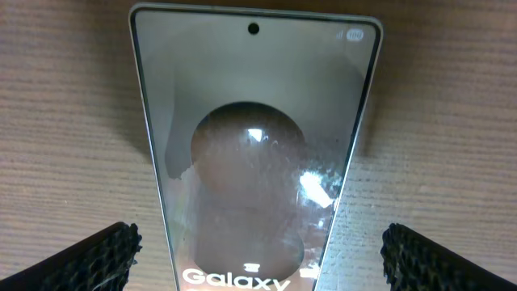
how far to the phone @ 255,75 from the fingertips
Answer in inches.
The distance separating the phone @ 255,75 from the fingertips is 2.3 inches.

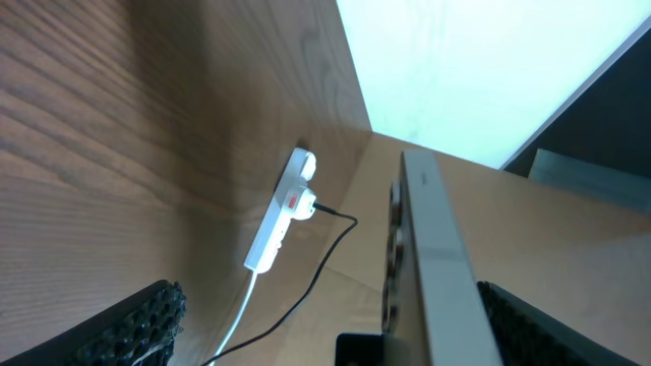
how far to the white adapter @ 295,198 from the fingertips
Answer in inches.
The distance separating the white adapter @ 295,198 from the fingertips is 16.1 inches.

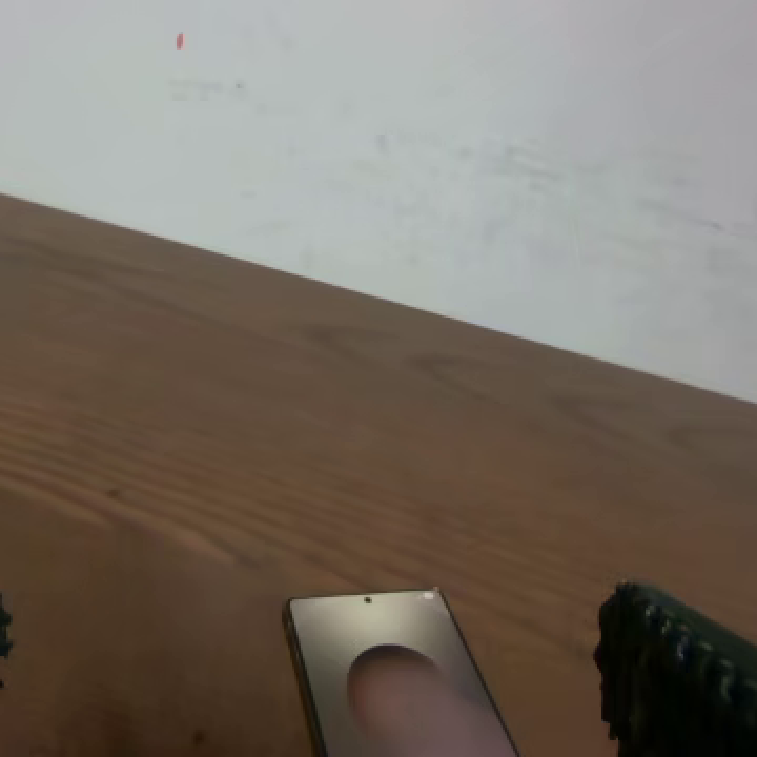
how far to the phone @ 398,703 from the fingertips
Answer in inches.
The distance separating the phone @ 398,703 from the fingertips is 7.8 inches.

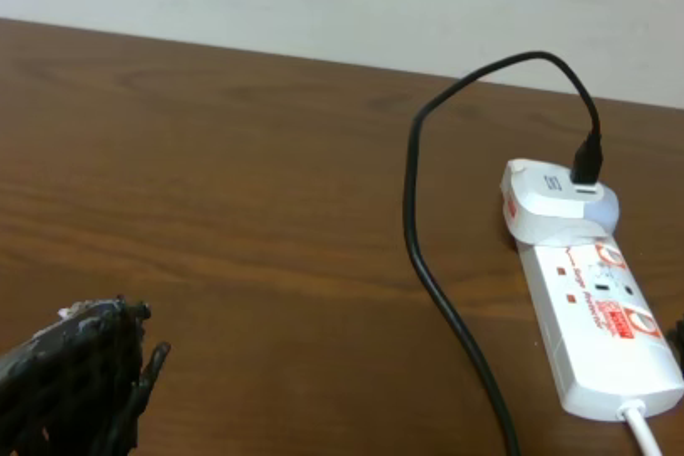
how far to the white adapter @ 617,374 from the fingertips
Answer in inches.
The distance separating the white adapter @ 617,374 from the fingertips is 8.4 inches.

